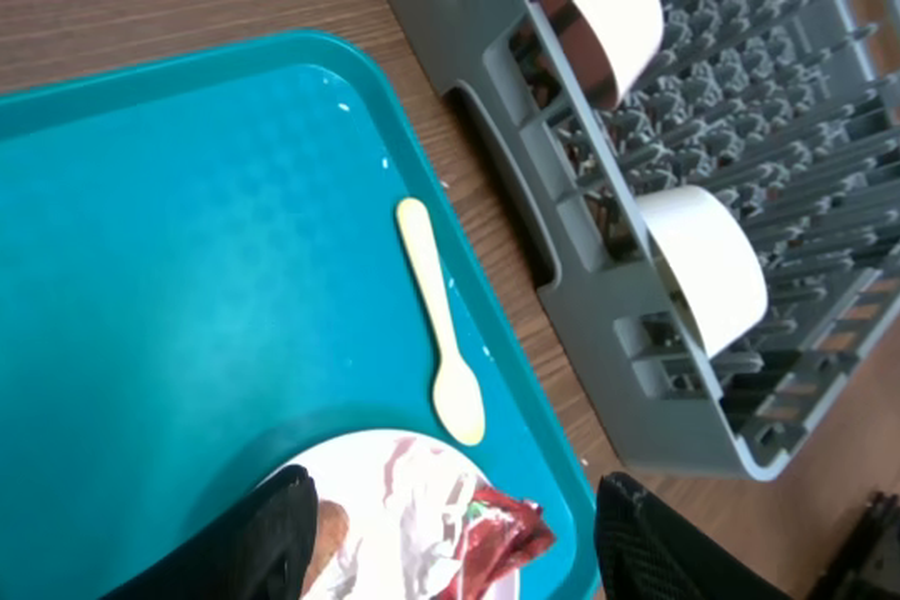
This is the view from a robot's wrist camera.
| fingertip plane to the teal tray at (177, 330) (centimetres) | 17 |
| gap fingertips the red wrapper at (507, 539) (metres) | 0.24 |
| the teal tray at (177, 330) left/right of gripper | left |
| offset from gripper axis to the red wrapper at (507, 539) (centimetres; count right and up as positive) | 3, -18 |
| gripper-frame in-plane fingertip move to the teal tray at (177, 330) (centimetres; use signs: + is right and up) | -15, -6 |
